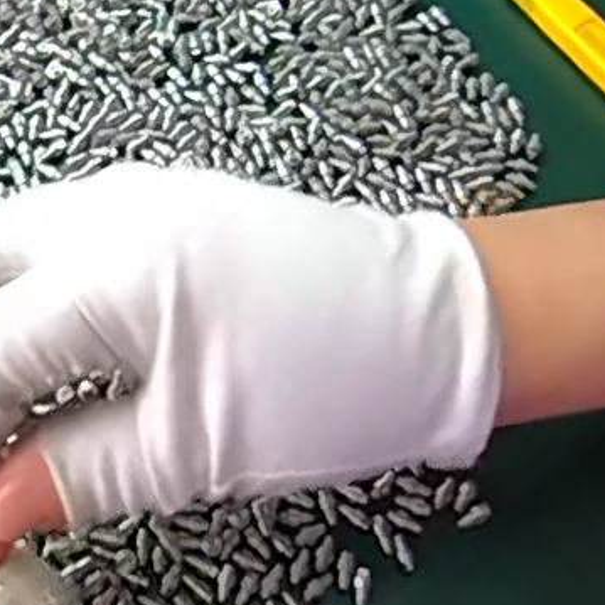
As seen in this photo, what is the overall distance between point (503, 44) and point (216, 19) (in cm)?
11.0

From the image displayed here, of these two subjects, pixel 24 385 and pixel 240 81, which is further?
pixel 240 81

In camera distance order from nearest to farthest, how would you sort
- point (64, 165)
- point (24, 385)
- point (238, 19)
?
point (24, 385) < point (64, 165) < point (238, 19)

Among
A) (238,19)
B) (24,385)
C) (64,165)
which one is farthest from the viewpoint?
(238,19)

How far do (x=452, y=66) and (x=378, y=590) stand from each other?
18.6 centimetres

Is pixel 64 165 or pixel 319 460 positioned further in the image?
pixel 64 165

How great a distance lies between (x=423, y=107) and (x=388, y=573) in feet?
0.52

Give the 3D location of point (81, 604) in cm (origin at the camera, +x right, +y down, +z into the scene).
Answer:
(-5.9, 7.9, 26.2)

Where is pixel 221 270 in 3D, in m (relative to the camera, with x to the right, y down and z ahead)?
(-0.016, -0.006, 0.187)

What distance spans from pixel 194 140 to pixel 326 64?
0.195 feet

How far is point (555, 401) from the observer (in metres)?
0.24

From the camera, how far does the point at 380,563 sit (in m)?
0.29

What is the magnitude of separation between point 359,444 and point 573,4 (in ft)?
0.79

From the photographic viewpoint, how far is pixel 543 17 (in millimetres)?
374

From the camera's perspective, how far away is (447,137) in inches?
13.67

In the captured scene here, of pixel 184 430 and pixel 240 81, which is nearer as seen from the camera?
pixel 184 430

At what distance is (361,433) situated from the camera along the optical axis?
0.20 meters

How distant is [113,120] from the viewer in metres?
0.33

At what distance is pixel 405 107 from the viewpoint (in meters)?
0.35

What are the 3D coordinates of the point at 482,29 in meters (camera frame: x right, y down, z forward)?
(0.069, -0.106, 0.377)

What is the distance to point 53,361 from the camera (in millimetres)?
185

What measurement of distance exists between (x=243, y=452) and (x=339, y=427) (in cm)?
2.0

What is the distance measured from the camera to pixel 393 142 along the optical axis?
0.34m
